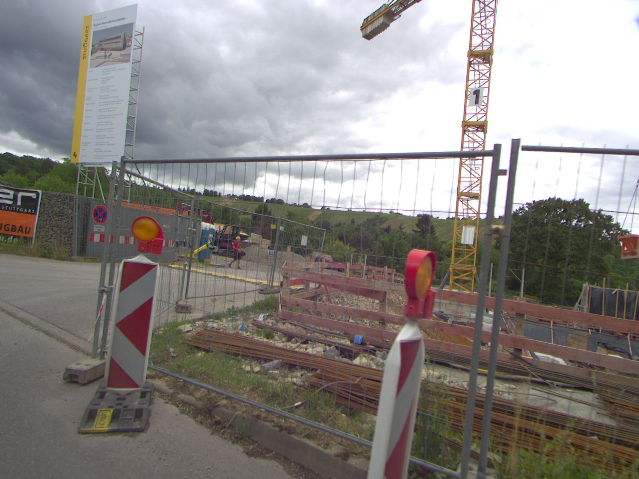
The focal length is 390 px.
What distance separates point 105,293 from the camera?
7.88 meters

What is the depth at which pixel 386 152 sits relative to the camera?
2.37m

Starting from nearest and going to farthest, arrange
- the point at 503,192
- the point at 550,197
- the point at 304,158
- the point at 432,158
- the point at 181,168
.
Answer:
the point at 503,192, the point at 432,158, the point at 304,158, the point at 181,168, the point at 550,197

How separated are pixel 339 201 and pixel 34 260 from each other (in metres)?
11.9

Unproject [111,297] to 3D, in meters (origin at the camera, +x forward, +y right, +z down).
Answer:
(7.41, -3.77, 1.03)

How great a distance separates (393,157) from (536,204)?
850 mm

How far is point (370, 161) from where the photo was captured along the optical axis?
231 cm

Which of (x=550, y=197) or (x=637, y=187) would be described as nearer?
(x=637, y=187)

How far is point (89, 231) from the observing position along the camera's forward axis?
42.4 ft

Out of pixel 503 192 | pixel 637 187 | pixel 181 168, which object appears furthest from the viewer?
pixel 637 187

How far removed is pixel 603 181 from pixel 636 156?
168 millimetres

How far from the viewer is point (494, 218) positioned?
2.09m

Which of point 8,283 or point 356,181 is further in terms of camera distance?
point 8,283

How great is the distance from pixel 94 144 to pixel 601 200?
1692 cm

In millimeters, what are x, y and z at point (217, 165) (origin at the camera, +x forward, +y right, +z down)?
(3204, -804, -566)

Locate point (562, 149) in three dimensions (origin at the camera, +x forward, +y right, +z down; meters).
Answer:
(1.93, 1.23, -0.44)

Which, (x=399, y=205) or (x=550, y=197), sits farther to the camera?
(x=550, y=197)

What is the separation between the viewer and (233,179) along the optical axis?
3.06 m

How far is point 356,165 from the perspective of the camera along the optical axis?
253 centimetres

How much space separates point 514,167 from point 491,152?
8.2 inches

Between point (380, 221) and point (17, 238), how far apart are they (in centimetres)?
1359

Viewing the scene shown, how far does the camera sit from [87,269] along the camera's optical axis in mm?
11120

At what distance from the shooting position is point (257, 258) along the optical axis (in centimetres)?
3548
